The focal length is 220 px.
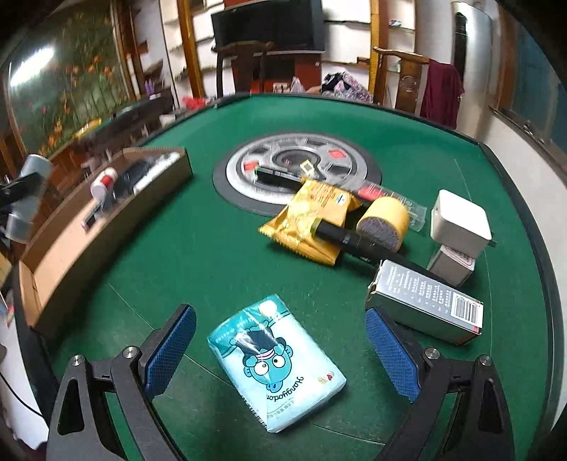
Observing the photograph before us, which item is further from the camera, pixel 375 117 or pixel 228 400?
pixel 375 117

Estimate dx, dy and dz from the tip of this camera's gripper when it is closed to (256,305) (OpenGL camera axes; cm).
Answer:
(-1.7, -0.3, -0.9)

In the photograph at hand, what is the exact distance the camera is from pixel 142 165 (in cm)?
25.2

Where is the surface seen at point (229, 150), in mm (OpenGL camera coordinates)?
(-83, 156, -328)

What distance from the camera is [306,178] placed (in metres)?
0.22

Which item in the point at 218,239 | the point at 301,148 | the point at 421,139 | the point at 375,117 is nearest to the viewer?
the point at 218,239

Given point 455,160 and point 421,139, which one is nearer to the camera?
point 455,160

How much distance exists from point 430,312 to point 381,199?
0.10m

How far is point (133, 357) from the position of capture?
0.203ft

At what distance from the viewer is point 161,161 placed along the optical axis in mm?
258

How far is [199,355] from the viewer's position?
134mm

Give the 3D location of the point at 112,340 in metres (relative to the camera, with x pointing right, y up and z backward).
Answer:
(-0.149, -0.084, -0.137)

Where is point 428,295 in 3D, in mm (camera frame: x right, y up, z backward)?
(100, -34, -120)

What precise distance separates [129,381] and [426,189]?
333mm

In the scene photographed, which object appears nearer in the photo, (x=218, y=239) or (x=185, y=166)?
(x=218, y=239)

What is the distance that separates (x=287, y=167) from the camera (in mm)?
275

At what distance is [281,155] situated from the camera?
11.81 inches

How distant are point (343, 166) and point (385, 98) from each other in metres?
2.00

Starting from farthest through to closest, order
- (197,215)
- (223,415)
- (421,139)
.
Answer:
(421,139), (197,215), (223,415)

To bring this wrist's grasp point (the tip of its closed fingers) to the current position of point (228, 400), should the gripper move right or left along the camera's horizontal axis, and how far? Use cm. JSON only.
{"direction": "left", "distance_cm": 3.5}

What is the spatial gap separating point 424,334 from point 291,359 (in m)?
0.10

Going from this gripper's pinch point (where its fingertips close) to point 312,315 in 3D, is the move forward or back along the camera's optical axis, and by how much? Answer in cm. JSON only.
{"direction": "forward", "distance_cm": 2.1}

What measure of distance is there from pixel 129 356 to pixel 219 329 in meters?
0.07

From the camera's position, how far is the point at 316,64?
5.132 feet

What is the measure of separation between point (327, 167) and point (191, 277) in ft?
0.70

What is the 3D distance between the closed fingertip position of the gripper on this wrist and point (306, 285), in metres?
0.04

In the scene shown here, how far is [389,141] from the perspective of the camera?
0.33 meters
